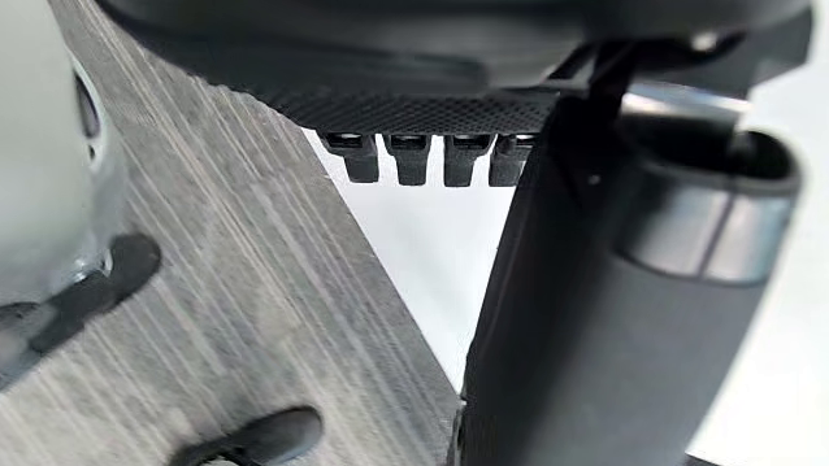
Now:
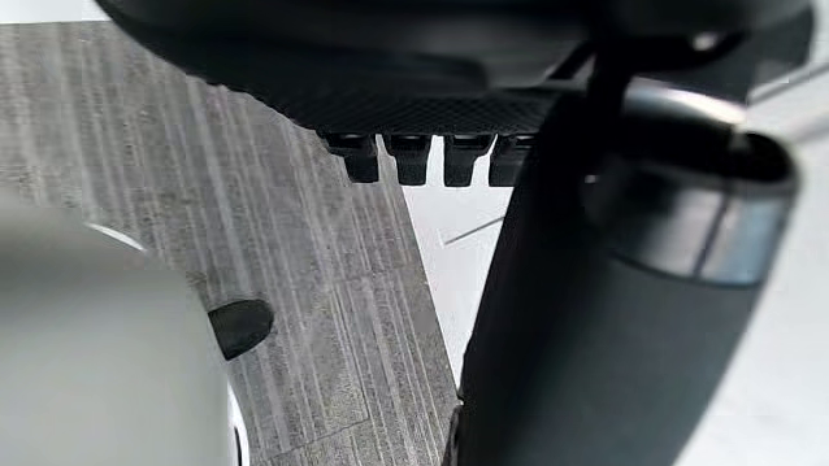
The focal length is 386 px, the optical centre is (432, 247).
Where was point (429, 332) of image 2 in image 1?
[343, 227]
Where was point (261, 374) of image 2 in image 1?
[167, 307]
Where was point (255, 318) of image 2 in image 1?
[136, 252]
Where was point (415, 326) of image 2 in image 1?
[326, 224]
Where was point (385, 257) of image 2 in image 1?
[271, 159]
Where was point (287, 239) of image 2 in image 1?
[147, 161]
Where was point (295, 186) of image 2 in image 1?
[136, 98]
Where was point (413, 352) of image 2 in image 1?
[332, 250]
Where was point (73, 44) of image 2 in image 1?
out of view
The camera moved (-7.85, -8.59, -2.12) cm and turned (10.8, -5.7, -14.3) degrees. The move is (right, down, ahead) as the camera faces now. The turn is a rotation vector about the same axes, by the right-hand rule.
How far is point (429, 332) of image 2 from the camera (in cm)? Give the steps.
Same point in image 1: (343, 227)
Lens distortion: small
Without the rotation = (343, 227) rotated by (-10.8, 5.7, 14.3) degrees = (381, 283)
Parallax in y = 283 − 332 = -49 px
Pixels from centre = 283 − 247 = 36 px
Depth = (focal length × move down − pixels from centre × move ahead) ÷ parallax = (386 × (-8.59) − 36 × (-2.12)) ÷ (-49) = (-3315.74 − (-76.32)) ÷ (-49) = -3239.42 ÷ (-49) = 66.1 cm
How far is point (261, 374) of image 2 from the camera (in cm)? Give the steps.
Same point in image 1: (167, 307)
Lens distortion: small
Without the rotation = (167, 307) rotated by (-10.8, 5.7, 14.3) degrees = (198, 315)
Parallax in x = 198 − 261 = -63 px
Pixels from centre = 198 − 432 = -234 px
Depth = (focal length × move right − pixels from centre × move ahead) ÷ parallax = (386 × (-7.85) − (-234) × (-2.12)) ÷ (-63) = (-3030.1 − 496.08) ÷ (-63) = -3526.18 ÷ (-63) = 56.0 cm
